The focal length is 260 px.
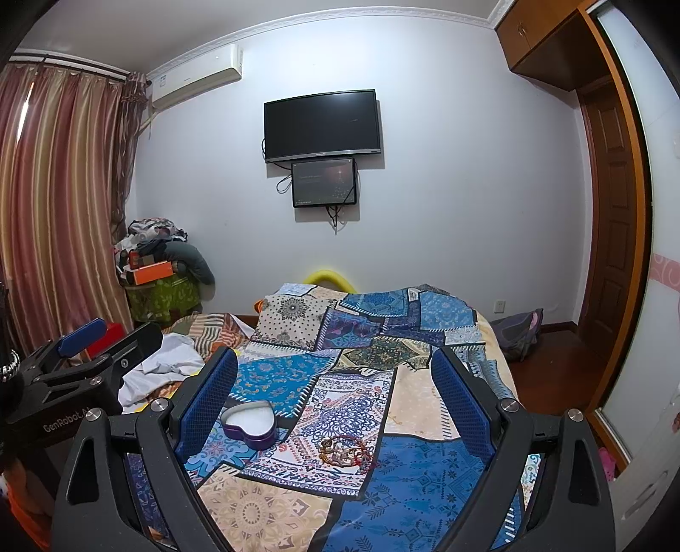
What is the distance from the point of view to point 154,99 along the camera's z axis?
4.702 feet

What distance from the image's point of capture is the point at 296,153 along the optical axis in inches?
58.85

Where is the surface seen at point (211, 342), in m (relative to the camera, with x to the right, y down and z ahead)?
(-0.547, 0.282, 1.084)

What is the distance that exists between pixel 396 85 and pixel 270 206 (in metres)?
1.189

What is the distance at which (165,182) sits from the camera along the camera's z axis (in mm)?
1744

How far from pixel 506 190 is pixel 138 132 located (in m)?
3.044

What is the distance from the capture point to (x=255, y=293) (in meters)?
1.874

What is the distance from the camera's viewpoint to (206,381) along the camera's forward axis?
8.7cm

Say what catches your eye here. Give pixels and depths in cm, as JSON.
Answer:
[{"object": "tin", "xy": [251, 425], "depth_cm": 38.4}, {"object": "jewelry", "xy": [347, 452], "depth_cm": 30.7}]

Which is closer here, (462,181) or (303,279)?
(462,181)

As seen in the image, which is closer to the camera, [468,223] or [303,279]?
[468,223]

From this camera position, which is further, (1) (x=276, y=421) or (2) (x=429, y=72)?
(2) (x=429, y=72)

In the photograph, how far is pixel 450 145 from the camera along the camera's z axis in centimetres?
139.2

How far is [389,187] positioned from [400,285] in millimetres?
641

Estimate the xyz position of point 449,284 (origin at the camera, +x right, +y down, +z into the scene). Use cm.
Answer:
(79.1, 2.2, 164.5)

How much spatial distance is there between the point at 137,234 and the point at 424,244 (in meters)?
2.071

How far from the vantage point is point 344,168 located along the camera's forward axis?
1.477 meters

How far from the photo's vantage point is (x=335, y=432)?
34.8 centimetres
